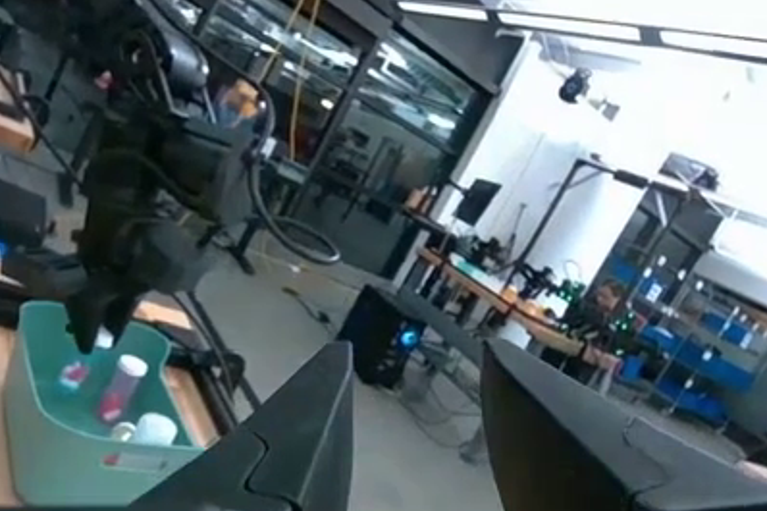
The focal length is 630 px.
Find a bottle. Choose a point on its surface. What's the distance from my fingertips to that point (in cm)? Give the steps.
Where the fingertips would meet: pixel (431, 370), depth ≈ 10.9 cm
Bottle: pixel (132, 367), depth ≈ 57.3 cm
Ahead = object depth - fingertip depth = 57.3 - 10.9 = 46.4 cm
Right of the fingertips ≈ -23.0 cm
Down from the fingertips ≈ 7.7 cm
Distance = sqrt(ahead^2 + right^2 + down^2) = sqrt(46.4^2 + (-23.0)^2 + 7.7^2) = 52.4 cm
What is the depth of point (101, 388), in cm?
60.0
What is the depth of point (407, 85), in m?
5.275
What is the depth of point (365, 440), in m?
2.916
